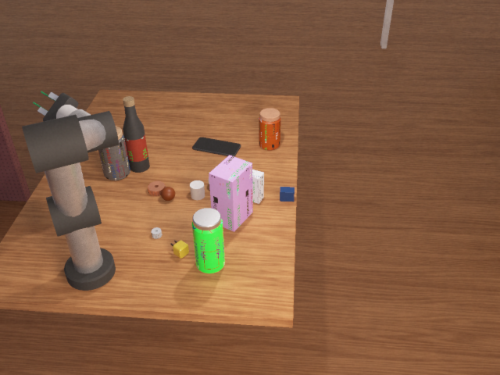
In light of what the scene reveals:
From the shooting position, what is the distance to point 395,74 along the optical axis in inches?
144.74

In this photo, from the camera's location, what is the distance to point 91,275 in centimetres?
122.0

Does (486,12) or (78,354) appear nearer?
(78,354)

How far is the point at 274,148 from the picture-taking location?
5.473 feet

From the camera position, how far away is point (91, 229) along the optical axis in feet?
3.85

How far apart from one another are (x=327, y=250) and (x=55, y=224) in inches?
57.53

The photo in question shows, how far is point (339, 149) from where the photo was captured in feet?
9.72

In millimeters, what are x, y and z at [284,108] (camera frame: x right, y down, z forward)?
(122, -276, 1878)

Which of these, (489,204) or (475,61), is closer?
(489,204)

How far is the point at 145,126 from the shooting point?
5.880 feet

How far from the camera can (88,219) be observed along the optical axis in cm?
112.7

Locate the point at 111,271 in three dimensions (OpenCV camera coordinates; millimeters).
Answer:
(-324, 196, 1245)

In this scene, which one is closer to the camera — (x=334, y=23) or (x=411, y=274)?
(x=411, y=274)

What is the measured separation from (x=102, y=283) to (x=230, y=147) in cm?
63.0

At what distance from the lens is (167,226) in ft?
4.60

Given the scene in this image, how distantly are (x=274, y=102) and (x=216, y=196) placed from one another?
68.0 centimetres

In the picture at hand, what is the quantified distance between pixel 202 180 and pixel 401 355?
1.00 meters
